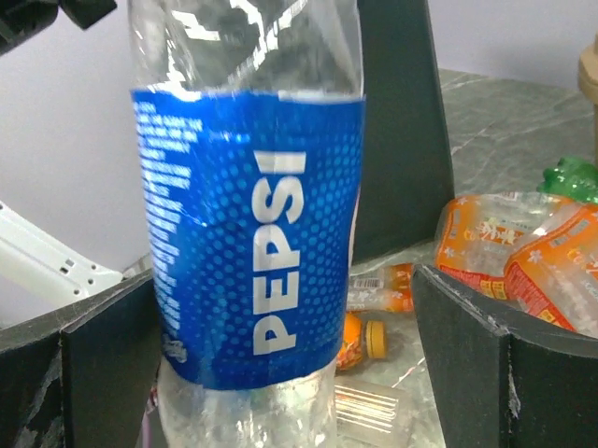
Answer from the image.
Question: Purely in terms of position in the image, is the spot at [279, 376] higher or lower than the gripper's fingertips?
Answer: Lower.

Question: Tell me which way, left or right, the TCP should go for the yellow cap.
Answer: Right.

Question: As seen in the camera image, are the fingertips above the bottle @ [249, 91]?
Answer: No.

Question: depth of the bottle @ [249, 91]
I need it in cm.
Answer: 7.9 cm.

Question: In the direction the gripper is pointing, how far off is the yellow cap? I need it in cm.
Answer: 11.4 cm.

